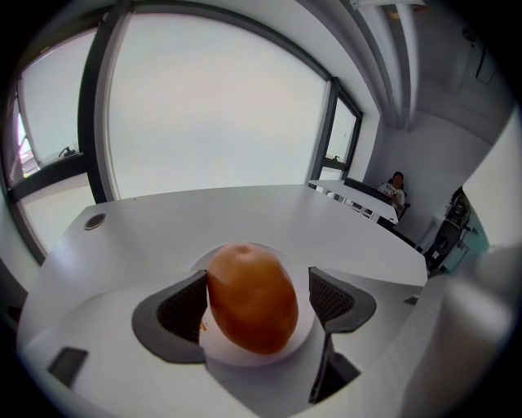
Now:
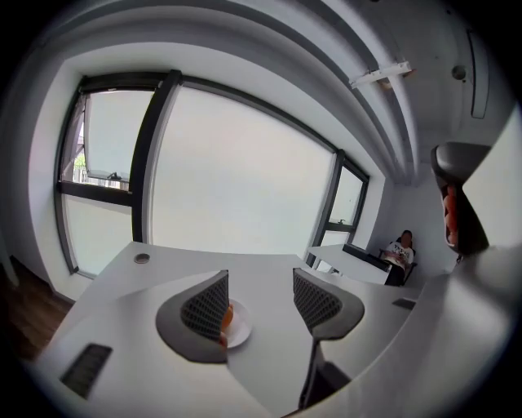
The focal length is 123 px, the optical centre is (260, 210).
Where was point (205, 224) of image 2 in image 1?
[183, 169]
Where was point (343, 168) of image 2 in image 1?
[338, 99]
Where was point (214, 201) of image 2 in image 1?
[189, 136]
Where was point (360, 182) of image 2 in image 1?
[354, 117]
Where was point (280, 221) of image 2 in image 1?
[274, 157]
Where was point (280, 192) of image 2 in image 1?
[271, 120]
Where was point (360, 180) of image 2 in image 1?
[354, 116]
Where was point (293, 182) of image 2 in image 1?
[285, 108]
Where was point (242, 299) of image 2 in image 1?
[265, 241]
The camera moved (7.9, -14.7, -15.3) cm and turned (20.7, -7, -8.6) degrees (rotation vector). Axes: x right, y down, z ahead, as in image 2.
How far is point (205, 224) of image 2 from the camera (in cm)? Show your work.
In image 1: (183, 169)
Lens distortion: too large to triangulate
Depth by eye ~ 85.5 cm
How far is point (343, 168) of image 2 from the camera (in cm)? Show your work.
In image 1: (338, 99)
Lens distortion: too large to triangulate
Depth by eye ~ 127.2 cm
